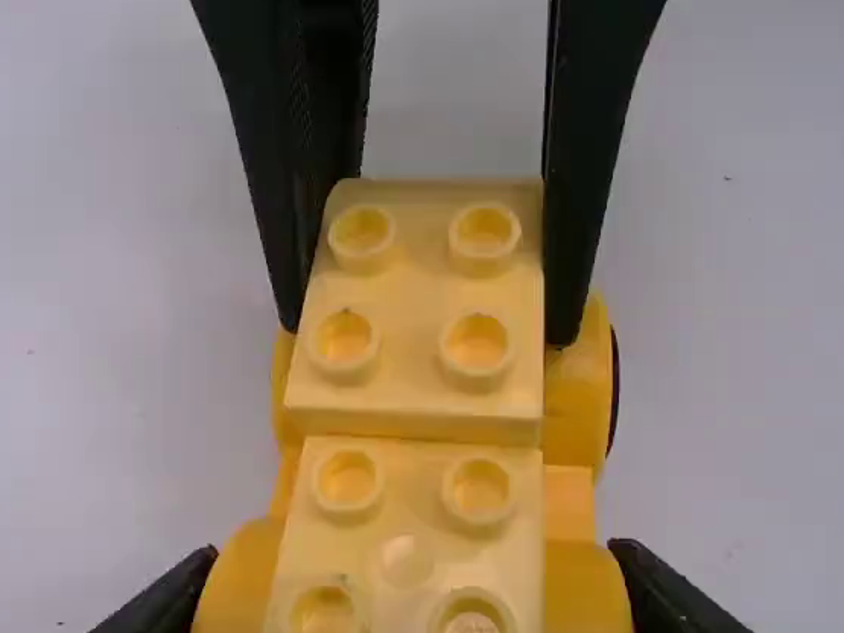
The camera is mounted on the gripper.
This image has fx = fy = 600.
Operator: whats the distance gripper tips -> the yellow block at (405, 613)
A rough figure will do. Tell me briefly.
Robot: Around 32 mm to the yellow block at (405, 613).
